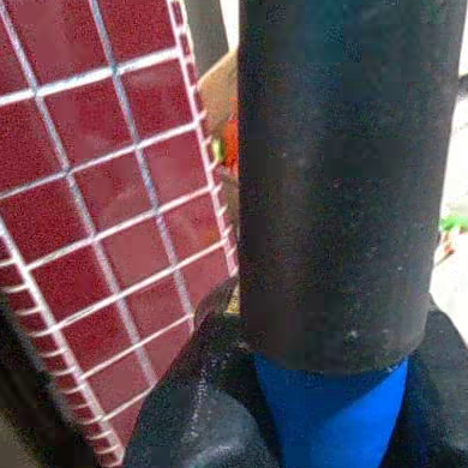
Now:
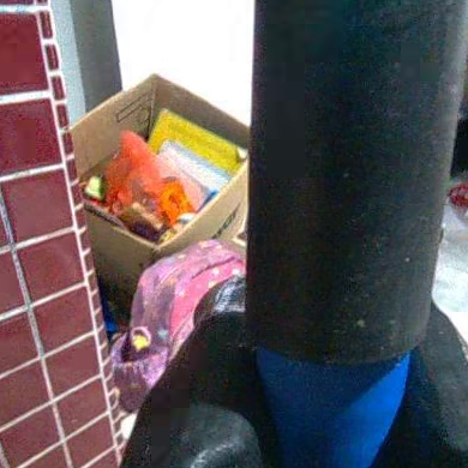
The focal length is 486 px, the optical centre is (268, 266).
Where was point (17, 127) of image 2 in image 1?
[152, 91]
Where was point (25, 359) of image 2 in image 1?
[176, 318]
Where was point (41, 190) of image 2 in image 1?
[177, 152]
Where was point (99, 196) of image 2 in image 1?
[220, 157]
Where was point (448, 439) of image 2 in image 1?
on the gripper
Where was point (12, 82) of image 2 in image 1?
[144, 44]
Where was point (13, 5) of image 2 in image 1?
out of view
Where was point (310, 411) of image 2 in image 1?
on the gripper
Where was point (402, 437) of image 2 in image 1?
on the gripper
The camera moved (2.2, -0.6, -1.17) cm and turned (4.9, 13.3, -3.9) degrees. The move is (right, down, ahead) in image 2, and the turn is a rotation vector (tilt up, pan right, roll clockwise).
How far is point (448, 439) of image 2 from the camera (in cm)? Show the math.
Same point in image 1: it moves with the camera, so can't triangulate
Depth by eye ≈ 5.7 cm
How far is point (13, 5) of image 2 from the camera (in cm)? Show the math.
Same point in image 1: out of view, so can't triangulate
Depth by eye ≈ 29.2 cm
